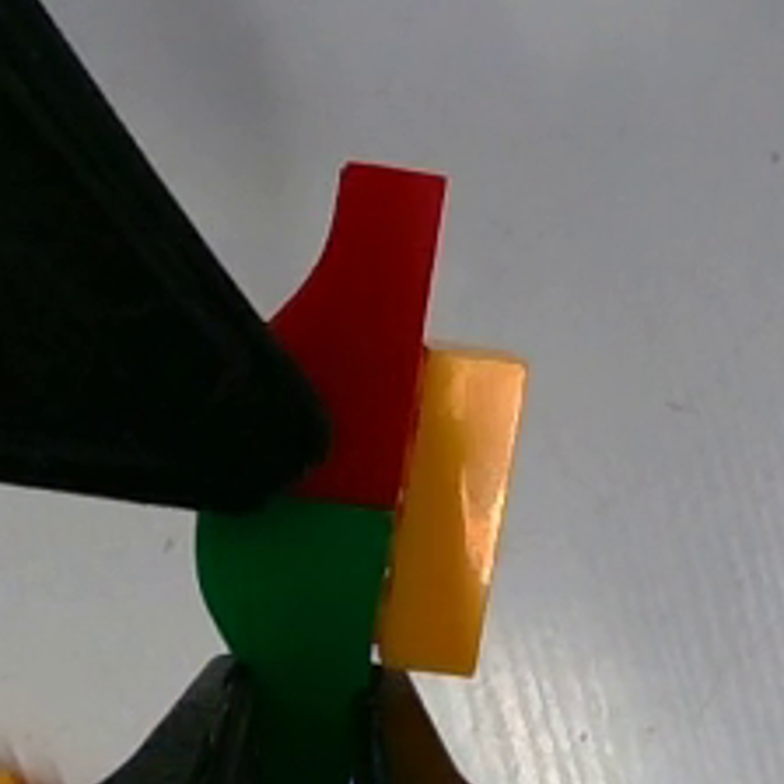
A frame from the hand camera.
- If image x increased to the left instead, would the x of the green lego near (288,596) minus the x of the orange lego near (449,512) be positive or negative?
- positive
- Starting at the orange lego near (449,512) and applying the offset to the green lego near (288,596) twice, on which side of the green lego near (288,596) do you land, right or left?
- left
